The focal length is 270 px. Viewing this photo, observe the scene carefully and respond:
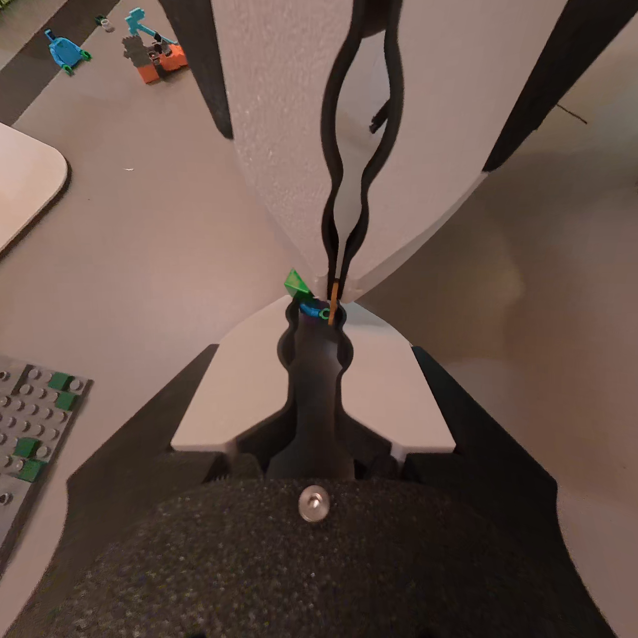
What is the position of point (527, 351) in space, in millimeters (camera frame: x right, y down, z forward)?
(110, 17, 141)

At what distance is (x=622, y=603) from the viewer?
0.360 feet

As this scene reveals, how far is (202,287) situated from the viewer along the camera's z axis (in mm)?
157

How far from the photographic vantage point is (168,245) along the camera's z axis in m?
0.166

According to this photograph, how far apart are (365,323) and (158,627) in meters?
0.090

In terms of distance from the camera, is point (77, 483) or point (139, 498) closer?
point (139, 498)

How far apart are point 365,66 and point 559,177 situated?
16.1cm

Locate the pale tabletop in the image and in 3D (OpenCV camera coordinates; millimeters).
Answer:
[155, 224], at (-104, -60, 170)

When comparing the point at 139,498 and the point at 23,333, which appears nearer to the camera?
the point at 139,498

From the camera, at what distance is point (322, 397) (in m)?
0.138

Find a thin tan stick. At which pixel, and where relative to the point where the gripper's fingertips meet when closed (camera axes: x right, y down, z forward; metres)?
[333, 303], offset (0.007, 0.004, -0.046)

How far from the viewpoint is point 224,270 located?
160mm

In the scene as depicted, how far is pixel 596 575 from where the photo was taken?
0.370 feet

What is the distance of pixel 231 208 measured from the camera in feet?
0.567

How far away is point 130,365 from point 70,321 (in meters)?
0.047

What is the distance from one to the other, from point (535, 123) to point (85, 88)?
0.306m

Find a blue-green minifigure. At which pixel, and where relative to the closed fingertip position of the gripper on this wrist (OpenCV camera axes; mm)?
(310, 309), offset (-3, 4, -17)

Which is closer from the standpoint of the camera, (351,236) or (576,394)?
(351,236)

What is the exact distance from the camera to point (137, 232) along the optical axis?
0.169 meters

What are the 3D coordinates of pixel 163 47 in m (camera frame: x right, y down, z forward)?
(-0.113, -0.198, 0.195)
